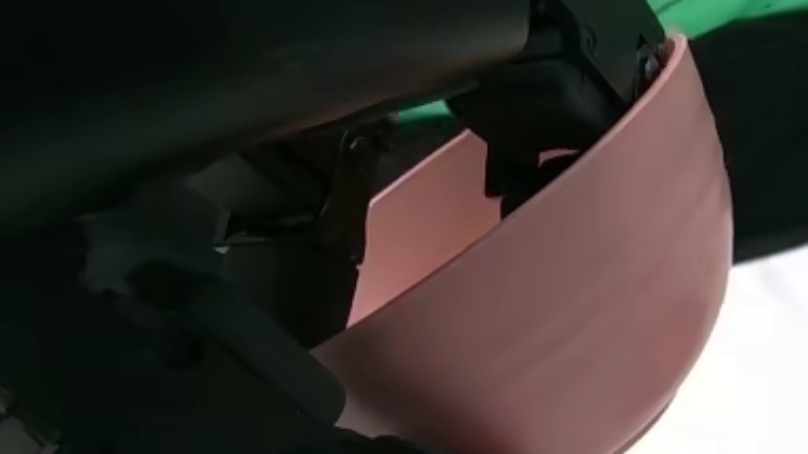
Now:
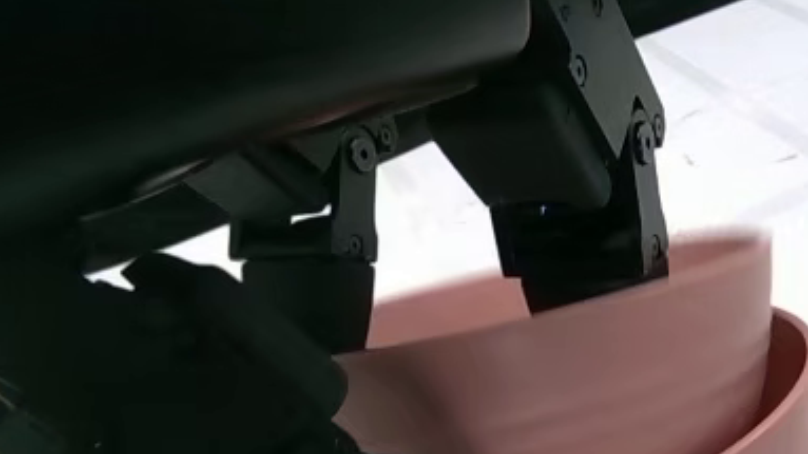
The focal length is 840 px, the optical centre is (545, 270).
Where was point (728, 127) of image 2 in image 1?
out of view
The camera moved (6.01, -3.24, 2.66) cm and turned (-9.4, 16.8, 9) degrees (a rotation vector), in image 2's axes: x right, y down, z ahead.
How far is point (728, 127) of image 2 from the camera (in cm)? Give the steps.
Same point in image 1: out of view, so can't triangulate
Depth ~ 43.2 cm
